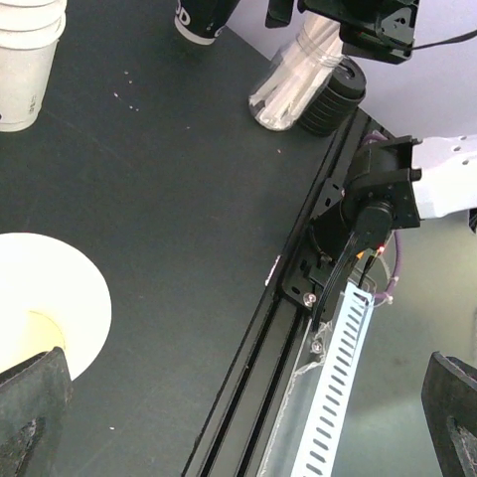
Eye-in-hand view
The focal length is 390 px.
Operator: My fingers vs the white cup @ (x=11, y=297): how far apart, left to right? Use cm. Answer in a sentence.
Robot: The side offset from the fingertips to the white cup @ (x=11, y=297) works out to 16.3 cm to the left.
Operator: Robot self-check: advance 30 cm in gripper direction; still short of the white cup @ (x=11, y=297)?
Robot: No.
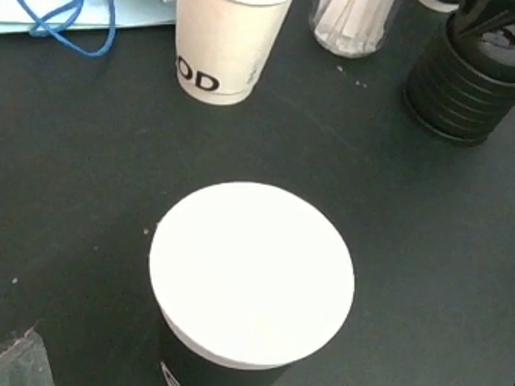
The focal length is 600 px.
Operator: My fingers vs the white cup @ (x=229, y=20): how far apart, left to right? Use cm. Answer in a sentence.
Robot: The side offset from the fingertips to the white cup @ (x=229, y=20) works out to 6.4 cm to the left.
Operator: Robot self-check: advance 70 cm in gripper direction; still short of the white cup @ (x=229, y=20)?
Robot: No.
